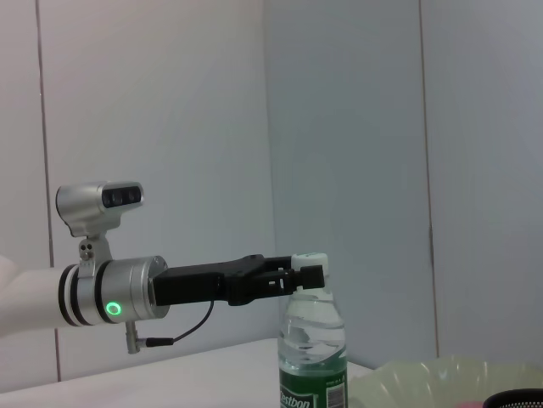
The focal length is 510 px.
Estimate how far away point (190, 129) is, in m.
0.89
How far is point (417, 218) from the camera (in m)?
0.66
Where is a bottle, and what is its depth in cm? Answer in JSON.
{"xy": [313, 358], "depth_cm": 42.3}
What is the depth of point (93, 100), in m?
0.81
